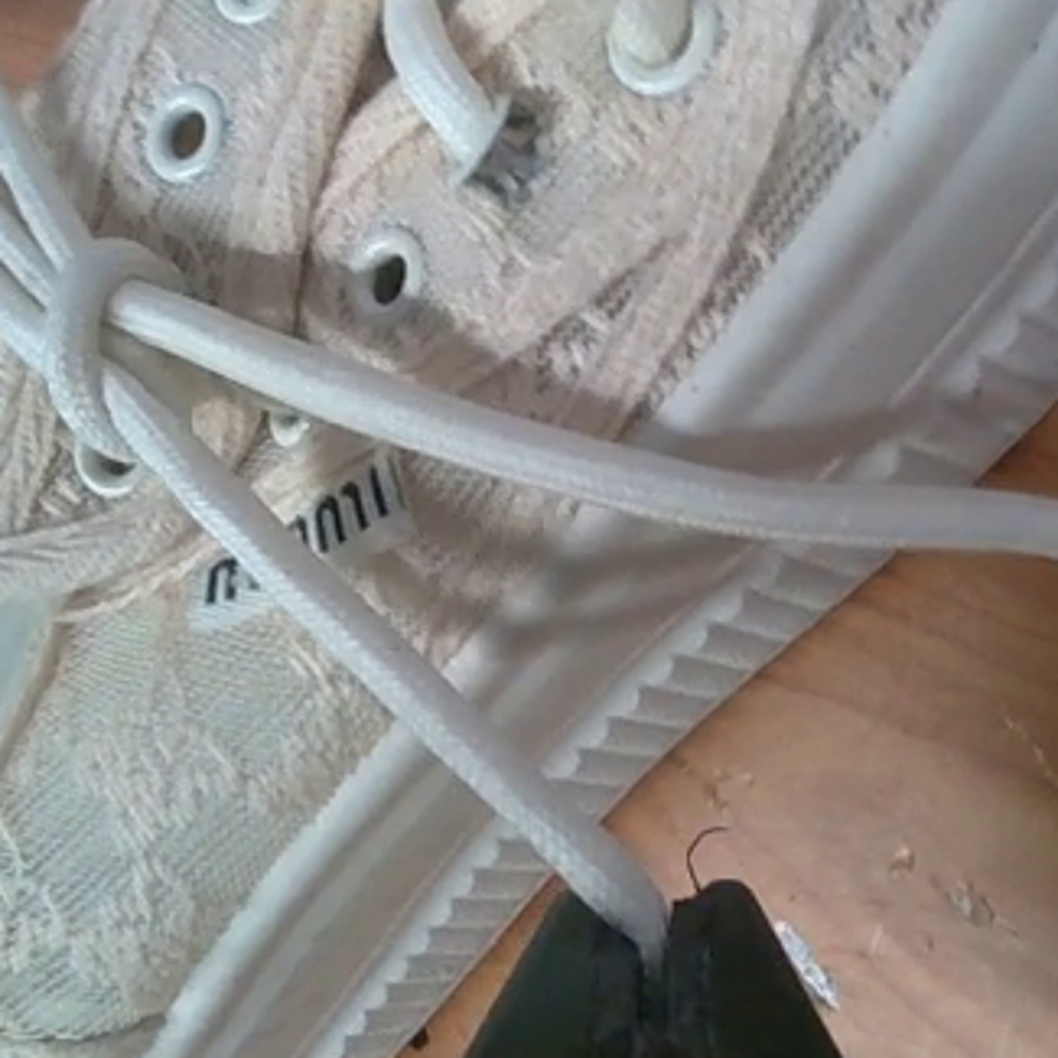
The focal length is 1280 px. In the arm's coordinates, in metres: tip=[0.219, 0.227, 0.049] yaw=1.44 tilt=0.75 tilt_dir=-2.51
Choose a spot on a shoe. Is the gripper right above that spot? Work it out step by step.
Shoe: pixel (73, 818)
Where the gripper would land: (878, 853)
Offset right in the image ~ -0.053 m
Offset up in the image ~ 0.006 m
Image right, in the arm's axes = (cos(yaw), sin(yaw)) = (cos(1.44), sin(1.44)) = (0.130, 0.991)
Image up, in the arm's axes = (-sin(yaw), cos(yaw)) = (-0.991, 0.130)
Move = offset right * image right + offset up * image up = -0.053 * (0.130, 0.991) + 0.006 * (-0.991, 0.130) = (-0.013, -0.052) m
Goal = tip + move = (0.219, 0.227) + (-0.013, -0.052) = (0.206, 0.175) m
Distance to move = sqrt((-0.013)**2 + (-0.052)**2) = 0.054 m
Lined up (within 0.02 m)? 0.054 >= 0.02, so no
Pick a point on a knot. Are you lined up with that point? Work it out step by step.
Knot: pixel (73, 356)
Where the gripper would land: (878, 853)
Offset right in the image ~ -0.041 m
Offset up in the image ~ 0.046 m
Image right, in the arm's axes = (cos(yaw), sin(yaw)) = (cos(1.44), sin(1.44)) = (0.130, 0.991)
Image up, in the arm's axes = (-sin(yaw), cos(yaw)) = (-0.991, 0.130)
Move = offset right * image right + offset up * image up = -0.041 * (0.130, 0.991) + 0.046 * (-0.991, 0.130) = (-0.051, -0.035) m
Goal = tip + move = (0.219, 0.227) + (-0.051, -0.035) = (0.168, 0.192) m
Distance to move = sqrt((-0.051)**2 + (-0.035)**2) = 0.062 m
Lined up (within 0.02 m)? 0.062 >= 0.02, so no
